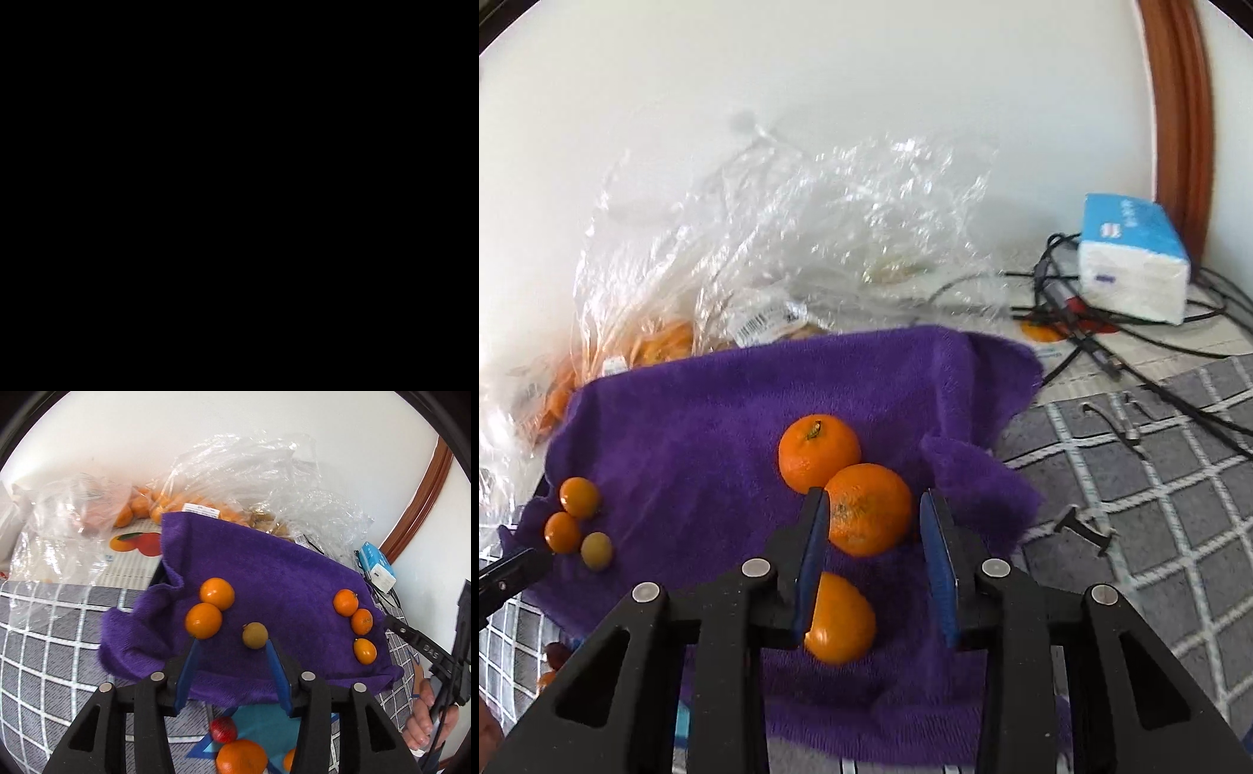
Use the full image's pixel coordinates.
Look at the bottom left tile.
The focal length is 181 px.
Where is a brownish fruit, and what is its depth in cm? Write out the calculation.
Location: (255, 634)
Edge pixels: (255, 622), (255, 649)
Apparent size = 649 - 622 = 27 px
Actual size ≈ 2.5 cm
Depth = focal length · actual size / apparent size = 181 · 2.5 / 27 = 16.8 cm
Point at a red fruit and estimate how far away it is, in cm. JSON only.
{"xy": [223, 729], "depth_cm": 11.0}
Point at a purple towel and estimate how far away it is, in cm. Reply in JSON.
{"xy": [265, 574], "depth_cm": 24.6}
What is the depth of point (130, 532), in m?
0.233
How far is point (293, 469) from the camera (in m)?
0.266
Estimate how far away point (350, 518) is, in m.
0.285
